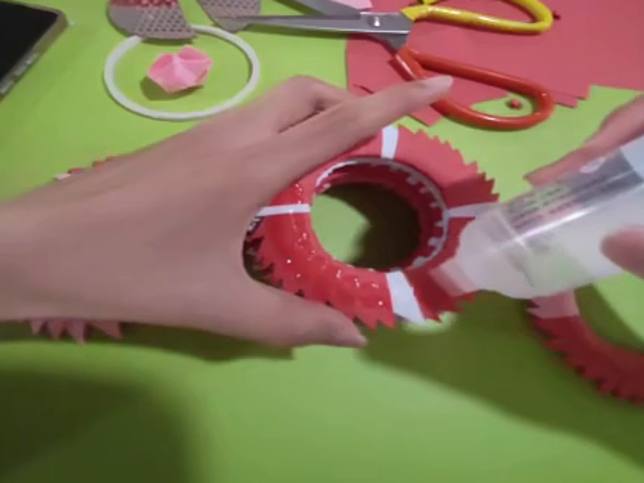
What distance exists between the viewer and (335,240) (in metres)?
0.25

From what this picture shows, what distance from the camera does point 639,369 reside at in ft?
0.83

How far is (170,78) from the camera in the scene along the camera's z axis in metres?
0.24

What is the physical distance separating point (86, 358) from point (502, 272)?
168 mm

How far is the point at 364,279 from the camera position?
7.69 inches

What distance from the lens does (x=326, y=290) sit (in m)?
0.19

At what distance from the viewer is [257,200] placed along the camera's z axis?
166mm

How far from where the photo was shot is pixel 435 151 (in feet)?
0.70

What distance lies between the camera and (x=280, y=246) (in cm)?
19.4

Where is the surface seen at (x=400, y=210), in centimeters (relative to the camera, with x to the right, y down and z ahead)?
(4.1, -2.1, 25.8)

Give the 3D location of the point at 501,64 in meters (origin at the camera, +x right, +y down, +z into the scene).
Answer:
(0.119, -0.149, 0.288)

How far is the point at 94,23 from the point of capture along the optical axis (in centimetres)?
26.2

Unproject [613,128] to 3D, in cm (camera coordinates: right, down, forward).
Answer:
(8.8, -4.4, 13.9)
